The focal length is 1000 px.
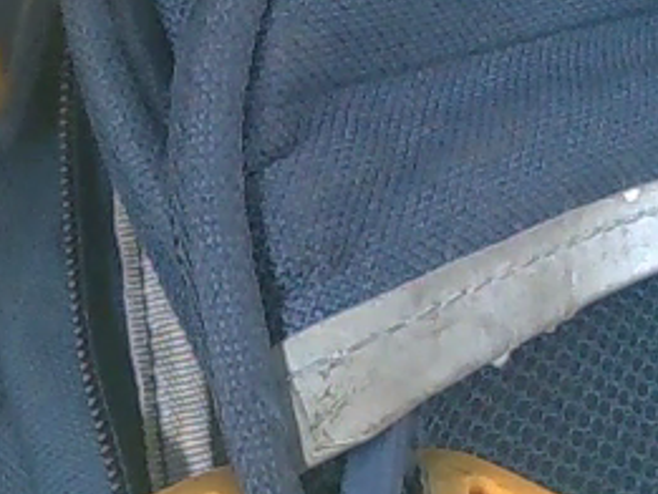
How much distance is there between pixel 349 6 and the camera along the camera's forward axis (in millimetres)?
93

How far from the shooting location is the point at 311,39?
0.090 m

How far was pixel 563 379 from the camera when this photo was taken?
11.8 cm

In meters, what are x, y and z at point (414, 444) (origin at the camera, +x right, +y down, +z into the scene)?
(0.007, 0.015, 0.080)

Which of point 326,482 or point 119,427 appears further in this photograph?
point 119,427

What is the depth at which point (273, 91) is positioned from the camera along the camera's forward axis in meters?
0.087

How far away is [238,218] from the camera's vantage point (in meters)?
0.078

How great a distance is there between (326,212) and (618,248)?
0.100 ft

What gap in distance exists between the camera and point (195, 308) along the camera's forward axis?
7.9 cm

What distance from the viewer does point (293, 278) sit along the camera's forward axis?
0.259 feet

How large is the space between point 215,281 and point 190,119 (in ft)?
0.049

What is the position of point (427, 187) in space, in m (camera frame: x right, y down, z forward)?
(0.009, -0.005, 0.088)

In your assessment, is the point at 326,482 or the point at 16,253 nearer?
the point at 326,482

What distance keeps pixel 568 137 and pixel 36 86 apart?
2.90 inches

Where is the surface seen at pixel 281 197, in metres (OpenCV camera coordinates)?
(-0.004, -0.004, 0.083)

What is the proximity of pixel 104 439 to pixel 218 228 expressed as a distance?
0.052 m

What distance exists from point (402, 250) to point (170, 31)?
0.114ft

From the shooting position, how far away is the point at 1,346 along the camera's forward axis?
13.5 cm

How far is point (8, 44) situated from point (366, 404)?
0.301ft

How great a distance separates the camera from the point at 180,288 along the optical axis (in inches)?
3.29
